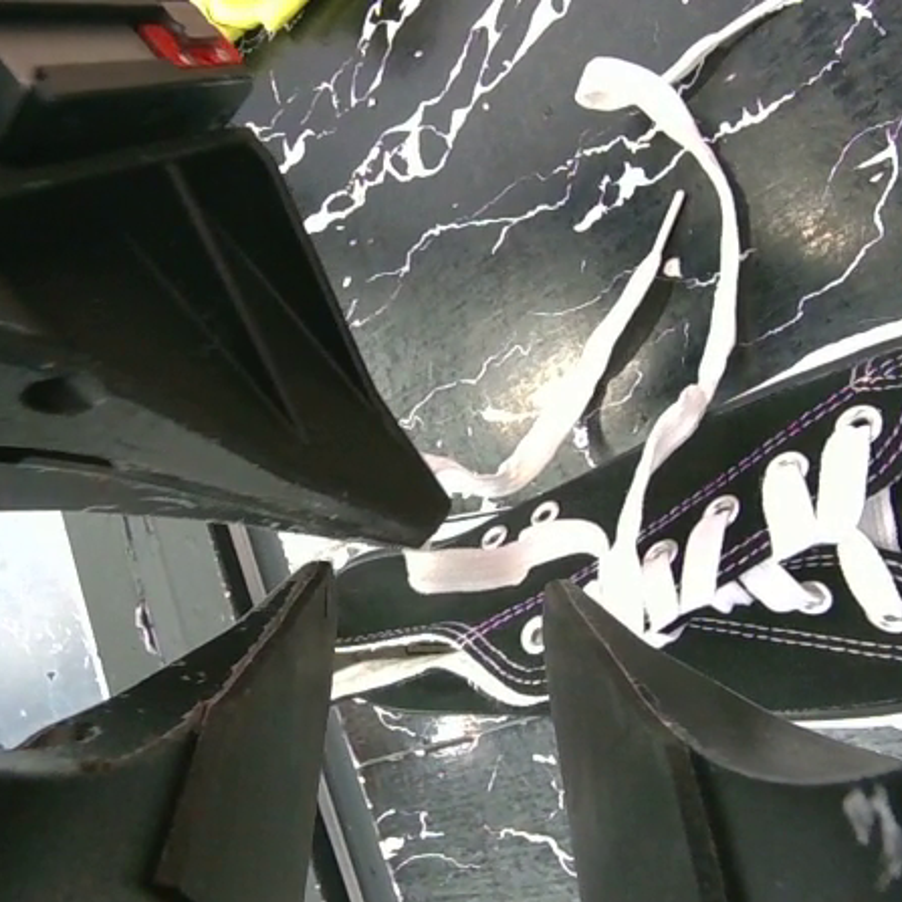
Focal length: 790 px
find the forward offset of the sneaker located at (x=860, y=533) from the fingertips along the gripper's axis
1.8 cm
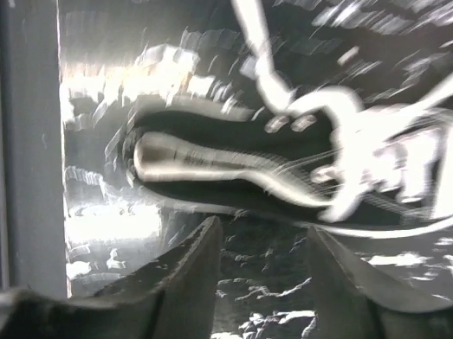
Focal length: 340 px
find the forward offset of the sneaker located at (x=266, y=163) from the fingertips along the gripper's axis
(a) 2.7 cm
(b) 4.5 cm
b
